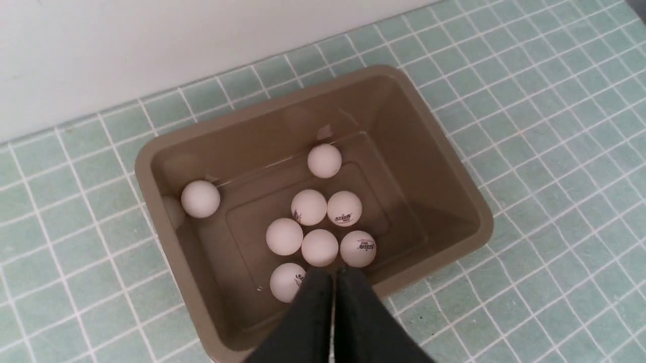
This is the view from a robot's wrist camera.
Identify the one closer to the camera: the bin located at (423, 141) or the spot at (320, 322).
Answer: the spot at (320, 322)
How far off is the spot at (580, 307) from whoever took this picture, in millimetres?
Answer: 549 millimetres
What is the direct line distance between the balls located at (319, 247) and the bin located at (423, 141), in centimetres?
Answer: 16.6 centimetres
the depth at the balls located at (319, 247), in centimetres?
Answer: 47.5 centimetres
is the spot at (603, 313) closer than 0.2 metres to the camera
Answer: no
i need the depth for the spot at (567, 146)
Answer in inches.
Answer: 25.6 inches
